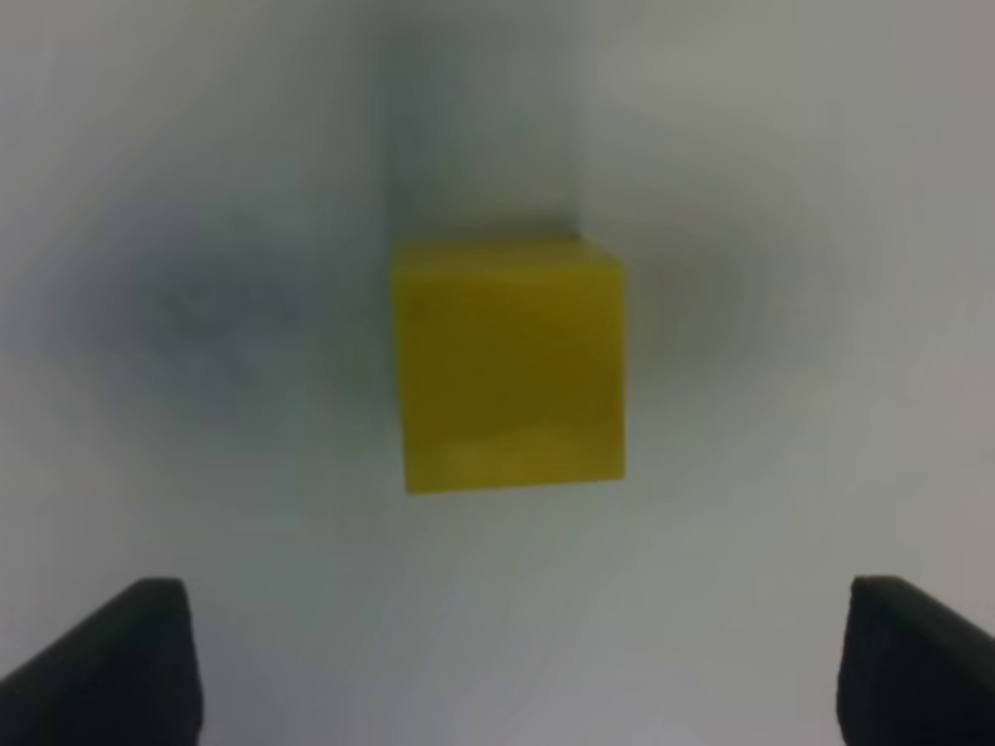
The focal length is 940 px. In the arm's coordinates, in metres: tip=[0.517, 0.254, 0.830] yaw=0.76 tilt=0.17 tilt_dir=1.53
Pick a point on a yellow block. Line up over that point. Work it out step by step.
Yellow block: pixel (509, 330)
Spot straight below the gripper: (490, 468)
Error right in the image ≈ 0.004 m
Error up in the image ≈ 0.026 m
Image right, in the arm's axes = (cos(yaw), sin(yaw)) = (cos(0.76), sin(0.76)) = (0.725, 0.689)
Image up, in the arm's axes = (-sin(yaw), cos(yaw)) = (-0.689, 0.725)
Move = error right · image right + error up · image up = 0.004 · (0.725, 0.689) + 0.026 · (-0.689, 0.725) = (-0.015, 0.022) m
New position = tip + move = (0.517, 0.254) + (-0.015, 0.022) = (0.502, 0.276) m
Distance to move = √((-0.015)² + 0.022²) = 0.027 m
Already lined up (within 0.02 m)? 0.027 ≥ 0.02, so no
